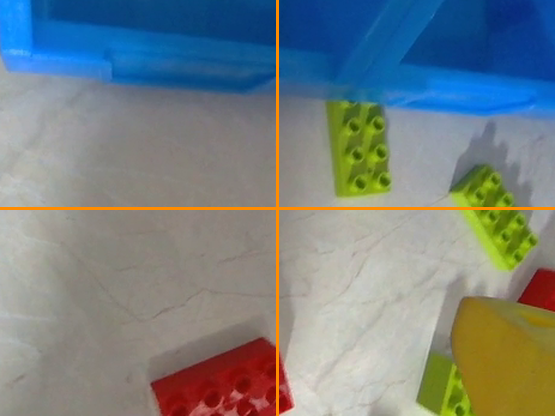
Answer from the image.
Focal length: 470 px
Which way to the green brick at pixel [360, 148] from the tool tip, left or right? right
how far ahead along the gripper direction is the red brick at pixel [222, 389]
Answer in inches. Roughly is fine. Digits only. 3
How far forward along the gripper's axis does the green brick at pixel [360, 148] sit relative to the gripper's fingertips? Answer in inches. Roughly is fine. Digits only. 7
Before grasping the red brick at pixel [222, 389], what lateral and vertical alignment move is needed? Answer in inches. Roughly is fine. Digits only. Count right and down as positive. [+0, +5]
